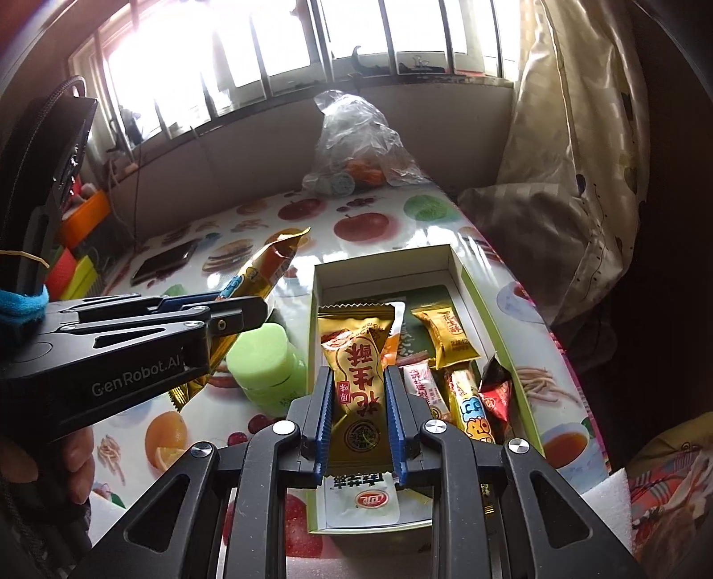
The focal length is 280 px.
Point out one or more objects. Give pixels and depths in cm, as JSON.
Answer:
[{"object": "box", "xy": [481, 307], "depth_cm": 21.5}, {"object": "peanut crisp packet", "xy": [357, 379], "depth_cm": 11.0}]

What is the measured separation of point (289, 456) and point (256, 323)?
0.297ft

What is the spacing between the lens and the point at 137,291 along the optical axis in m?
0.40

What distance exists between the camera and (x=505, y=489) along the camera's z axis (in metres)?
0.06

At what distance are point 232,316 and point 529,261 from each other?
0.56m

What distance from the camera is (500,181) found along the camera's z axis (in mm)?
547

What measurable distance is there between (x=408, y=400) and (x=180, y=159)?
0.72 meters

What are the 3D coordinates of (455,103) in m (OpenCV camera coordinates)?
(0.231, -0.461, 0.477)

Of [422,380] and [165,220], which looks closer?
[422,380]

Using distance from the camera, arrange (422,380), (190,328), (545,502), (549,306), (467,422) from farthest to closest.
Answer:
(549,306), (422,380), (467,422), (190,328), (545,502)

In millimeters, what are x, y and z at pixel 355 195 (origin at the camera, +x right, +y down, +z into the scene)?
(1, -201, 484)

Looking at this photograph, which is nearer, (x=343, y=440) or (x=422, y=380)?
(x=343, y=440)

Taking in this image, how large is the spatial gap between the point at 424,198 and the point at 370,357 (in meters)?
0.39

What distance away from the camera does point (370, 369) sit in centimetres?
11.2

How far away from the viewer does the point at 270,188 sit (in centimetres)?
58.3

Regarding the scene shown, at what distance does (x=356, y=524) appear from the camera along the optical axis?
0.14 meters

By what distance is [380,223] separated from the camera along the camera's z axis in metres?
0.40

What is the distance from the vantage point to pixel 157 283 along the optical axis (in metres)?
0.40
